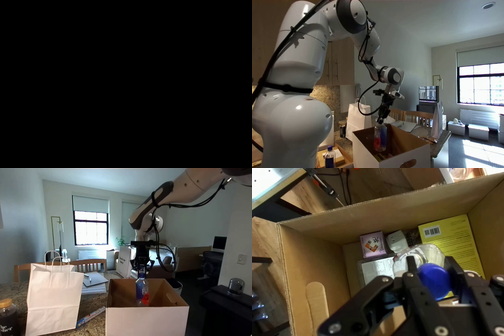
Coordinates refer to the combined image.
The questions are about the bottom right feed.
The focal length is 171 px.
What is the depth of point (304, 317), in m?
0.281
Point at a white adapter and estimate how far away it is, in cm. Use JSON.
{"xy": [396, 241], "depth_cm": 46.4}
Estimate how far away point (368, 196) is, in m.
1.433
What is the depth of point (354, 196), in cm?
144.1
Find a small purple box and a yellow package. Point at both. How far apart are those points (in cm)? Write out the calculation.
Small purple box: pixel (373, 245), depth ≈ 45.7 cm
Yellow package: pixel (452, 235), depth ≈ 47.2 cm
Gap across the image ≈ 21.8 cm
Depth gap = 47.2 - 45.7 = 1.5 cm
Straight-line distance = √(gap across the image² + depth gap²) = √(21.8² + 1.5²) = 21.9 cm
